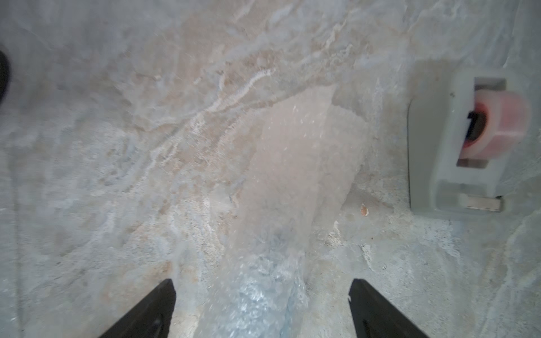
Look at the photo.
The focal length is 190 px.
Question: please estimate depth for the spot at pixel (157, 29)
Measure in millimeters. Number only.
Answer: 256

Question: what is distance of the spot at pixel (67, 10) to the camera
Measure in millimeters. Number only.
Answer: 277

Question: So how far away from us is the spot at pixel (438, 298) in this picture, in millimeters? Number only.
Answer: 179

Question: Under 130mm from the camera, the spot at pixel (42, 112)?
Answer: no

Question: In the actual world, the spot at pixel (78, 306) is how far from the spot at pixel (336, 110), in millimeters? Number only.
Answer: 357

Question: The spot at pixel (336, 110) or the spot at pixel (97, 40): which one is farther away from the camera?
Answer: spot at pixel (97, 40)

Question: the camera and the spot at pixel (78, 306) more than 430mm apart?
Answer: no

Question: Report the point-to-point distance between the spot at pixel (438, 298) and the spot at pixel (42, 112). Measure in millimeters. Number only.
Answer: 507

